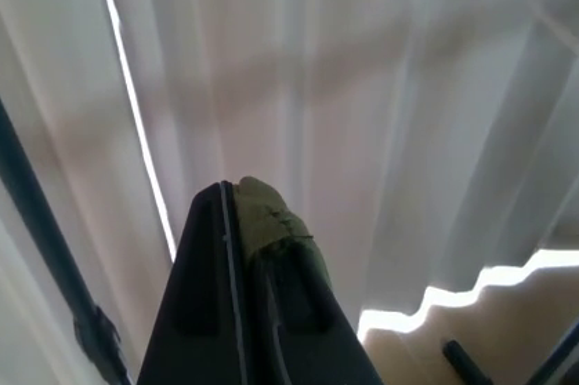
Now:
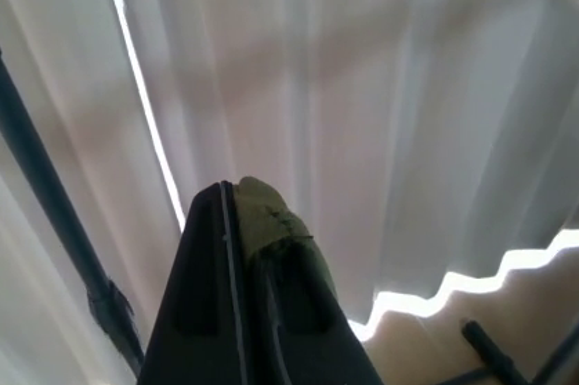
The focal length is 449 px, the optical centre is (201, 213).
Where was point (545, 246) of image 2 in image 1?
[521, 264]
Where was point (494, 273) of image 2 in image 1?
[470, 288]
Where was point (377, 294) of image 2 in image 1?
[363, 311]
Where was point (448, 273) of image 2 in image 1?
[428, 288]
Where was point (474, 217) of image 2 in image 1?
[458, 237]
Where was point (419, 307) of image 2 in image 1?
[401, 323]
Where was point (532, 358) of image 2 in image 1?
[512, 379]
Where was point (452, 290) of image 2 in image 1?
[431, 305]
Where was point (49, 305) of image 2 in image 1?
[28, 321]
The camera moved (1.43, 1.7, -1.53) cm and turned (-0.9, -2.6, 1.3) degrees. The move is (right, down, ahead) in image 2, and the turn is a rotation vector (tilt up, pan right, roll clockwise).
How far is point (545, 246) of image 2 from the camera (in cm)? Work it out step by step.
Same point in image 1: (521, 264)
Lens distortion: small
Corrected for the turn = (521, 264) rotated by (0.9, 2.6, -1.3) degrees = (553, 251)
Parallax in x = 553 - 545 = 8 px, too small to triangulate
Estimated depth: about 118.9 cm
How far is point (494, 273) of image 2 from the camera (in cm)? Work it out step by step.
Same point in image 1: (470, 288)
Lens distortion: small
Corrected for the turn = (470, 288) rotated by (0.9, 2.6, -1.3) degrees = (499, 276)
Parallax in x = 499 - 494 = 5 px, too small to triangulate
Estimated depth: about 119.8 cm
